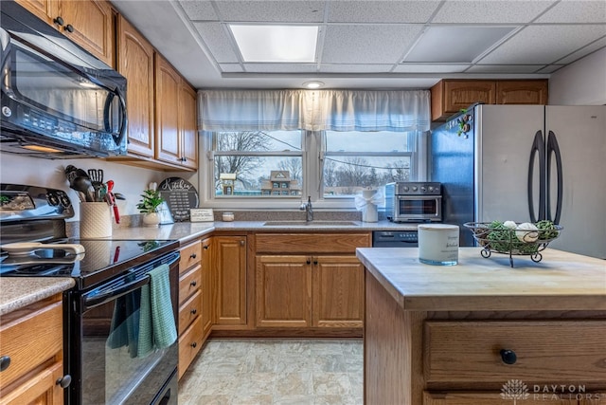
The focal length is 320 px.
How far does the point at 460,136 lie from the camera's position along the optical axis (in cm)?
247

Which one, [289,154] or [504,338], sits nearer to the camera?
[504,338]

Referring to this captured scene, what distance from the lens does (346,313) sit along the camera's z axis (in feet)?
8.27

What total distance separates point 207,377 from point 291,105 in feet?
7.49

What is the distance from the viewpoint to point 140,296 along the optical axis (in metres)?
1.30

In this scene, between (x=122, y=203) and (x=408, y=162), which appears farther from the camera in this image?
(x=408, y=162)

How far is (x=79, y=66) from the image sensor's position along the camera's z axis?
50.6 inches

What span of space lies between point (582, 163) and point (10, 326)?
9.95 feet

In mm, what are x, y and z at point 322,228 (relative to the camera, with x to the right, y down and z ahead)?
(152, 201, 2514)

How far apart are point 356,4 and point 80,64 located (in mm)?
1395

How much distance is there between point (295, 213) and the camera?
3.17 m

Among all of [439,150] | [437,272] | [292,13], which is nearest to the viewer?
[437,272]

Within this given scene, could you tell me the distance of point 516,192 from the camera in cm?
221

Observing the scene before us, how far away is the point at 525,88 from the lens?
2781mm

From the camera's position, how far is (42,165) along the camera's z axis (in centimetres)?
164

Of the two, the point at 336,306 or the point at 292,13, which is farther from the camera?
the point at 336,306

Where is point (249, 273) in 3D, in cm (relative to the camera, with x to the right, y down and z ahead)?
(-42, 56, 253)

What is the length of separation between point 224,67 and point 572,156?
2.64 m

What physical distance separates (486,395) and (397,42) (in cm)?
211

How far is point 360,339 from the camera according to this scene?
8.36ft

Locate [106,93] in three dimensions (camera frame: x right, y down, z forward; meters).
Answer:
(-0.90, -0.50, 1.47)

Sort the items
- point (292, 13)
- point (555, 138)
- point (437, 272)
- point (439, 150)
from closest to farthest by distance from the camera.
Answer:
point (437, 272) < point (292, 13) < point (555, 138) < point (439, 150)

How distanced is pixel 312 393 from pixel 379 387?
0.92 m
